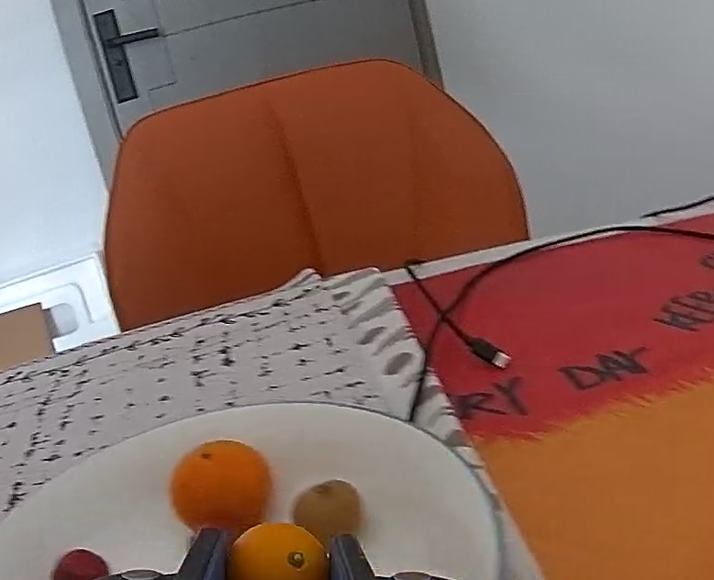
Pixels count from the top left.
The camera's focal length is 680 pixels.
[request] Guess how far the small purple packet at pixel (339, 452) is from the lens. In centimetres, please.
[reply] Not found.
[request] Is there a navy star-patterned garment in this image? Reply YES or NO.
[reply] NO.
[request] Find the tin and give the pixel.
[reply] Not in view.
